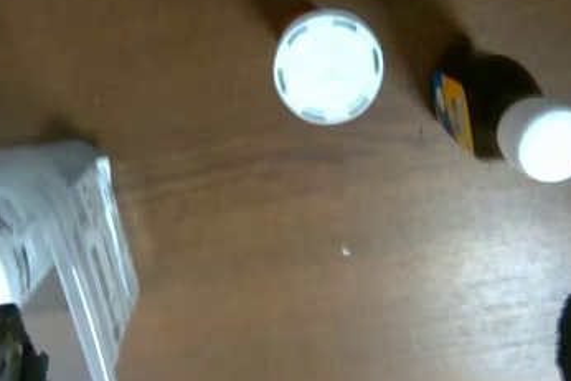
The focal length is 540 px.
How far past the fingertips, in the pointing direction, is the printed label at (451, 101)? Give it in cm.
18.0
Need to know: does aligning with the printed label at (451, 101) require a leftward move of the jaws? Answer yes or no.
no
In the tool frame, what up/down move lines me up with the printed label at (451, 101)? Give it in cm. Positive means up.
-2.3
